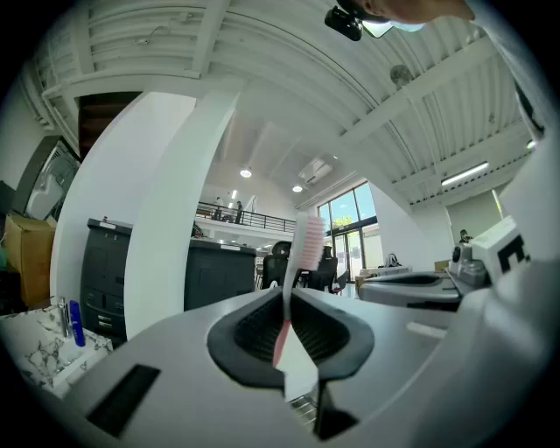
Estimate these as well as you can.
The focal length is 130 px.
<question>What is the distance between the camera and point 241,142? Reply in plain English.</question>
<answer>Looks like 466 centimetres.</answer>
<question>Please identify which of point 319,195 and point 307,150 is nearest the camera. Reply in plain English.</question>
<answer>That's point 307,150.</answer>
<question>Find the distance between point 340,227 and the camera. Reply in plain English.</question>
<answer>Roughly 595 centimetres from the viewpoint.</answer>
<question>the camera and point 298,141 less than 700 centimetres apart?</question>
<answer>Yes</answer>
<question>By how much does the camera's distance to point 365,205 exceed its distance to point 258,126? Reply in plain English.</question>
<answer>About 98 centimetres.</answer>
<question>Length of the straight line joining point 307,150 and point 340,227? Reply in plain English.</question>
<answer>That's roughly 378 centimetres.</answer>
